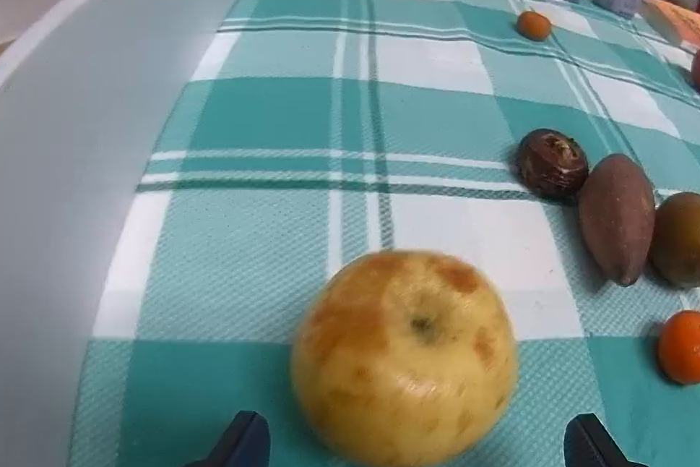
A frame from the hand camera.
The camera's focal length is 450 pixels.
[request] Does `assert z(the small orange at [690, 350]) >= z(the yellow apple)` pass, with z the distance along the camera's optical axis?
[reply] Yes
[request] To describe the yellow apple compared to the small orange at [690, 350] in real life, which word is accurate, bigger or smaller?
[reply] Bigger
[request] By the rule that equal-sized things look smaller with distance, which of two equal-sized objects at these positions would seem smallest, the brownish fruit at [694, 242] or the yellow apple?
[reply] The brownish fruit
[request] If this shot were printed on clear film and looked at from the front, would the yellow apple appear on the left or right of the small orange at [690, 350]?
[reply] Left
[request] Pulling the brownish fruit at [694, 242] to centre it in the picture: is the trailing edge its left or right side?
[reply] Right
[request] Suppose wrapping paper unrolled sideways across the frame reached the brownish fruit at [694, 242] first and the yellow apple second. Which edge, right or left, did it start at?
[reply] Right
